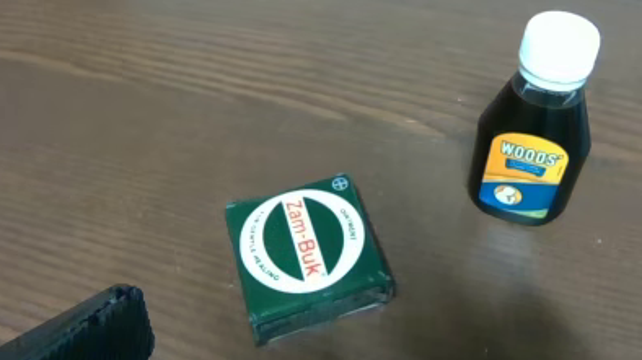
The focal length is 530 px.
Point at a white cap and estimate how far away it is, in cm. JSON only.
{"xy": [562, 35], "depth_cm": 21.5}
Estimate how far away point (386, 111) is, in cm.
34.4
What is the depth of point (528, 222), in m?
0.277
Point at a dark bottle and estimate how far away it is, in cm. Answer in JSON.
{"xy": [533, 126], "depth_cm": 23.6}
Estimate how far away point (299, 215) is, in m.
0.252
